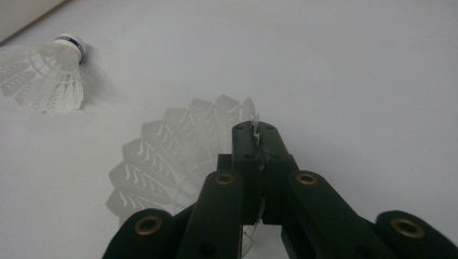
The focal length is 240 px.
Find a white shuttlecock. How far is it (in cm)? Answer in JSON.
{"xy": [40, 78], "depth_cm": 20.8}
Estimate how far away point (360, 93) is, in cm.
20.9
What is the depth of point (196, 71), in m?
0.23
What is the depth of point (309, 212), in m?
0.06
